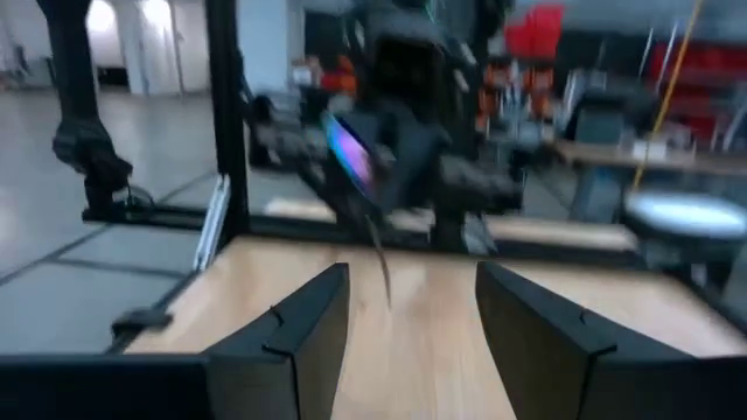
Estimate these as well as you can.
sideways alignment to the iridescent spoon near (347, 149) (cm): left by 2.7
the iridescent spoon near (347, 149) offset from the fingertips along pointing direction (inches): 4.8
